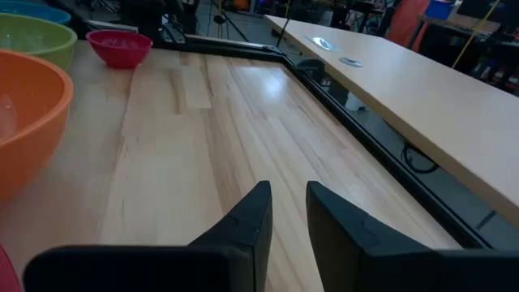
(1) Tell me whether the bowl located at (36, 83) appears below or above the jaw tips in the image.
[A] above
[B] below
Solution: [A]
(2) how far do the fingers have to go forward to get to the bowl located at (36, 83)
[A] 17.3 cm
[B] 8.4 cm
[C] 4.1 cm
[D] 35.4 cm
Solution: [A]
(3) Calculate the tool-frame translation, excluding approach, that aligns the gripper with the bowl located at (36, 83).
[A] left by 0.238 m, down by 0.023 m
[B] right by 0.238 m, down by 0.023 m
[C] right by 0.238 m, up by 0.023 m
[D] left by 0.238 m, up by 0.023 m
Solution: [D]
